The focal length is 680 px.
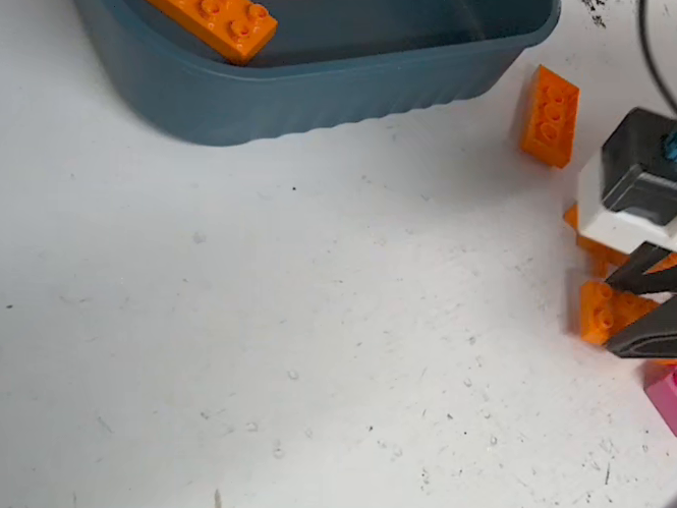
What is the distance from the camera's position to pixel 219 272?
0.32 metres

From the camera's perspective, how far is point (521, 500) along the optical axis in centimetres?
30.7

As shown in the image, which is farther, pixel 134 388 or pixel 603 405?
pixel 603 405

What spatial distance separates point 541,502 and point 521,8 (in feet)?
0.87

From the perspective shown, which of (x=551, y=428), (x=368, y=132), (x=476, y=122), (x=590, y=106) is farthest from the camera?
(x=590, y=106)

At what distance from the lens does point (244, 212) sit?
0.33 metres

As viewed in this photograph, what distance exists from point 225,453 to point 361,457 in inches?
2.18

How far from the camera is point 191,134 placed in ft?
1.08

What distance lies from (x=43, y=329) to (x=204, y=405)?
63mm

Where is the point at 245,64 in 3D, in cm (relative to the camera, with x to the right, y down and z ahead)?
(-4.1, -8.7, 36.6)

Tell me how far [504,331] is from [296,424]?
0.387 ft

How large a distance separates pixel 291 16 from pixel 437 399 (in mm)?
210

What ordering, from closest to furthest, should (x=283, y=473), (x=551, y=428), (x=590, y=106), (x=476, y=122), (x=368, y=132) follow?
(x=283, y=473) → (x=551, y=428) → (x=368, y=132) → (x=476, y=122) → (x=590, y=106)

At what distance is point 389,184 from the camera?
36.7 centimetres

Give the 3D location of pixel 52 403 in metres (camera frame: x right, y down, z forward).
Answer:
(-0.098, 0.051, 0.275)

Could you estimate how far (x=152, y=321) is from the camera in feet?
0.98

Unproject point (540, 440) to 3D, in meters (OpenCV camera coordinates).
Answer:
(0.100, 0.086, 0.324)

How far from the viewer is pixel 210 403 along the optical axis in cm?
29.0

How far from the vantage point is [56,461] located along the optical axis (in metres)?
0.27

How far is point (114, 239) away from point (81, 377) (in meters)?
0.06

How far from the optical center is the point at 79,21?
1.151ft

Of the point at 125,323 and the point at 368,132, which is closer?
the point at 125,323
